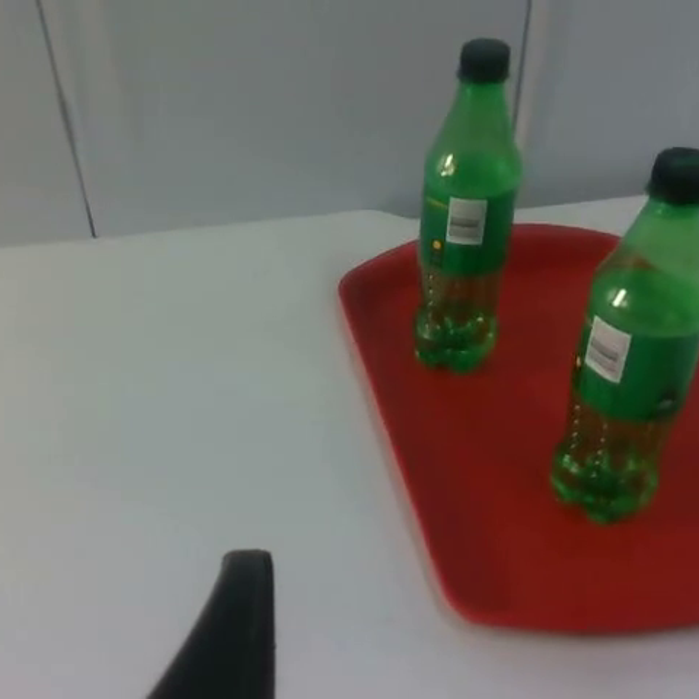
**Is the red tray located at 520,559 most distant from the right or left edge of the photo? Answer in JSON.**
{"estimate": "left"}

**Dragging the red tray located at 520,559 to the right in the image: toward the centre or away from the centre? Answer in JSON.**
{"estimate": "away from the centre"}

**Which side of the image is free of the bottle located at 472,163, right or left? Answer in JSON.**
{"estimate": "left"}

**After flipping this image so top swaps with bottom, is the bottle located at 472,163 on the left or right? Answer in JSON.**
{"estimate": "right"}

